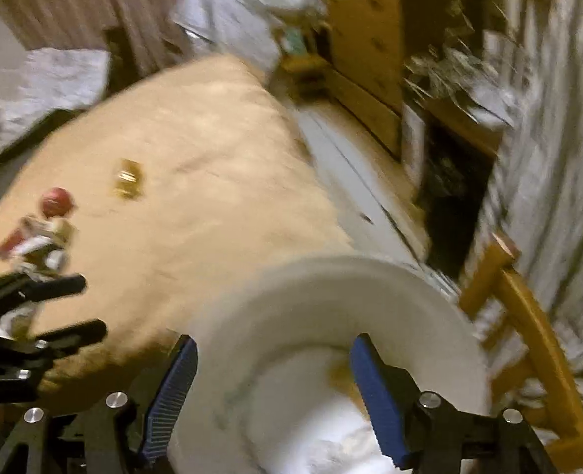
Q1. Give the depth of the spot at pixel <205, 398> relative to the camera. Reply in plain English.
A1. From the lens, the spot at pixel <205, 398> is about 0.244 meters away.

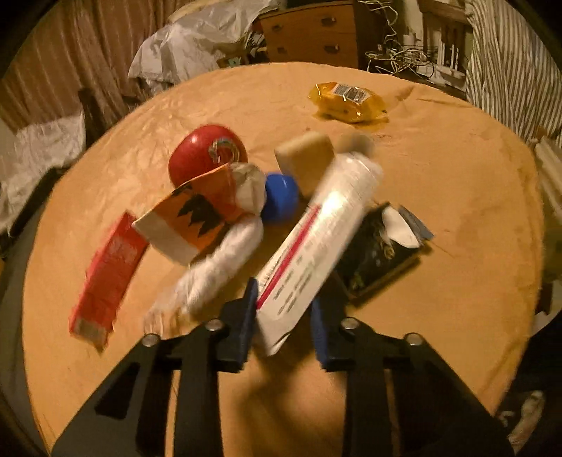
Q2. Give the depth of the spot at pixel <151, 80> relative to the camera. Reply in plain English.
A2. From the lens, the spot at pixel <151, 80> is about 1.249 meters away.

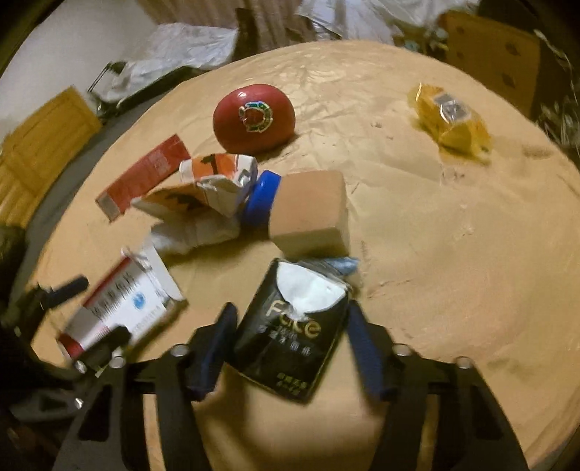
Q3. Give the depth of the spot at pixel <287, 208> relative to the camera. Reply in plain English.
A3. From the lens, the spot at pixel <287, 208> is about 0.104 meters away.

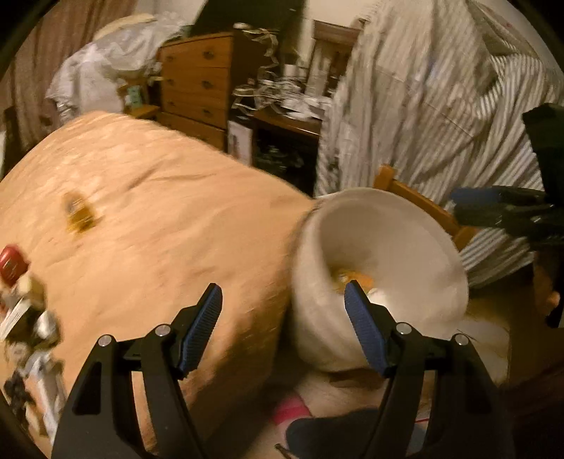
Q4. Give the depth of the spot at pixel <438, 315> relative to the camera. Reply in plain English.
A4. From the lens, the spot at pixel <438, 315> is about 0.237 meters away.

